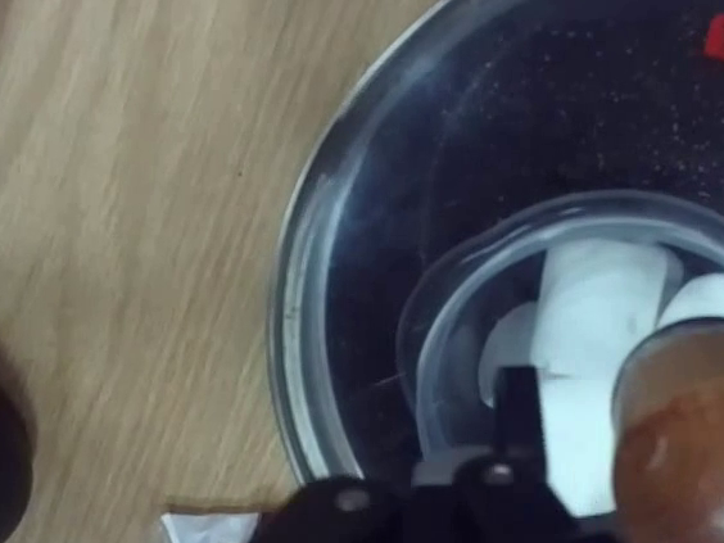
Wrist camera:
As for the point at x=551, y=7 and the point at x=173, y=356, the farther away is the point at x=173, y=356.
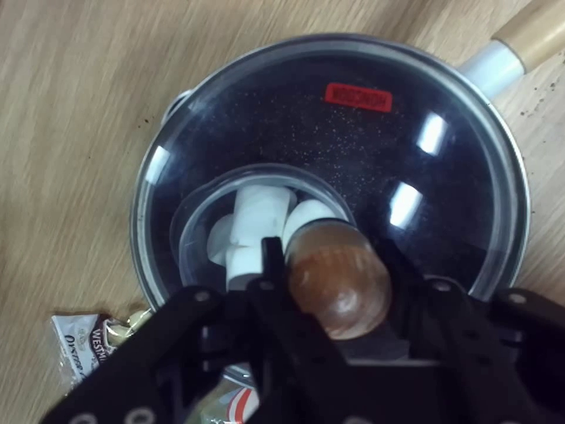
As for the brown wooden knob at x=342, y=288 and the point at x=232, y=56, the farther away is the point at x=232, y=56.
